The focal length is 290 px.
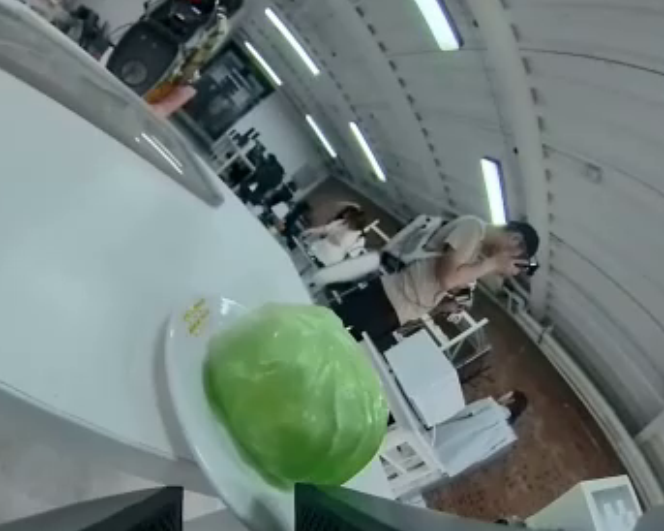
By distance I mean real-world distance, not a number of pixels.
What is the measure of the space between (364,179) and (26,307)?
19.766 feet

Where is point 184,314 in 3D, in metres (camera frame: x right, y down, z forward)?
(-0.066, 0.021, 0.120)

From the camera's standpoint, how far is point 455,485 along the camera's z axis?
2776 mm

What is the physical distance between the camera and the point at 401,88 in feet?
12.534

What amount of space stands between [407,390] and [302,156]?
517.8 centimetres

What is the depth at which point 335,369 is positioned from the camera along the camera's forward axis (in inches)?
4.45

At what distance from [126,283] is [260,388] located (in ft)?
0.271

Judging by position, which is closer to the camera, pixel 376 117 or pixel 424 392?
pixel 424 392

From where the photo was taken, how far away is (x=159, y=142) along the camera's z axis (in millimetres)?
331

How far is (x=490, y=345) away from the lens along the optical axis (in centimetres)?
381.9

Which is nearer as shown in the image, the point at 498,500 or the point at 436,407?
the point at 436,407

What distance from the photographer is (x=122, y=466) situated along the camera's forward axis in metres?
0.064

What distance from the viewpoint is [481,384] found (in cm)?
342.3

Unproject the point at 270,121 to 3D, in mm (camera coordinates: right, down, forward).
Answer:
(-1045, -2787, 5497)

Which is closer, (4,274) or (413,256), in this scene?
(4,274)

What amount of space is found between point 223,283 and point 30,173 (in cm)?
16.1

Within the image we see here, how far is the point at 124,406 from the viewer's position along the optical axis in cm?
7.2
